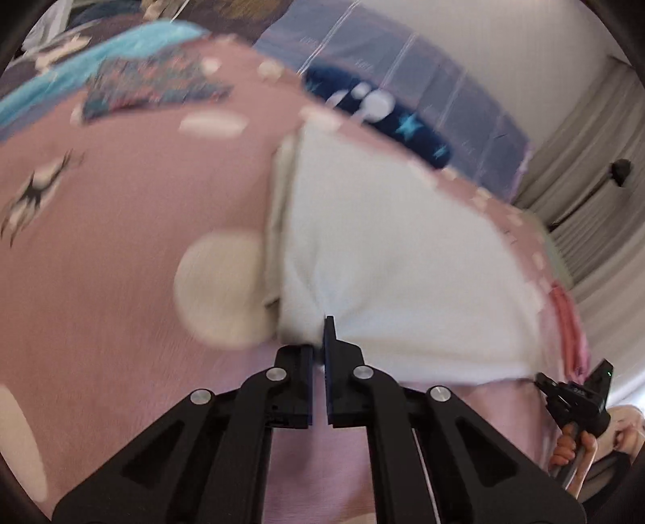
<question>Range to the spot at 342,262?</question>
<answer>Roughly 17.0 cm.</answer>
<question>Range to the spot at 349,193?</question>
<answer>Roughly 22.9 cm.</answer>
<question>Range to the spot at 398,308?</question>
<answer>Roughly 16.9 cm.</answer>
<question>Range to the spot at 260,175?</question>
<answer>Roughly 19.6 cm.</answer>
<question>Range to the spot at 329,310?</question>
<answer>Roughly 14.0 cm.</answer>
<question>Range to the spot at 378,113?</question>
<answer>Roughly 43.6 cm.</answer>
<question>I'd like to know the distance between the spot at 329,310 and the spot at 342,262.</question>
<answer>approx 4.2 cm</answer>
